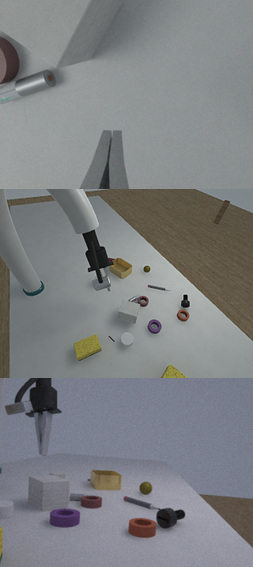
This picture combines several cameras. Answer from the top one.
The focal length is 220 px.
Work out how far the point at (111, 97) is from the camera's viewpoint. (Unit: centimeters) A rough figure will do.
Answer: It's roughly 22 centimeters from the lens.
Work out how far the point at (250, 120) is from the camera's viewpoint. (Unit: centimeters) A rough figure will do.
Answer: It's roughly 20 centimeters from the lens.
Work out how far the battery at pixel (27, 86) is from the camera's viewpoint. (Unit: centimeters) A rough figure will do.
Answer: It's roughly 22 centimeters from the lens.
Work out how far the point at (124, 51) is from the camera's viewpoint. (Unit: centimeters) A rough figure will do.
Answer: It's roughly 21 centimeters from the lens.
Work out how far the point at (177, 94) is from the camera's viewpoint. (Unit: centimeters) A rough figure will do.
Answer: It's roughly 21 centimeters from the lens.
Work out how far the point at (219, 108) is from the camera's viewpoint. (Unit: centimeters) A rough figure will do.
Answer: It's roughly 20 centimeters from the lens.
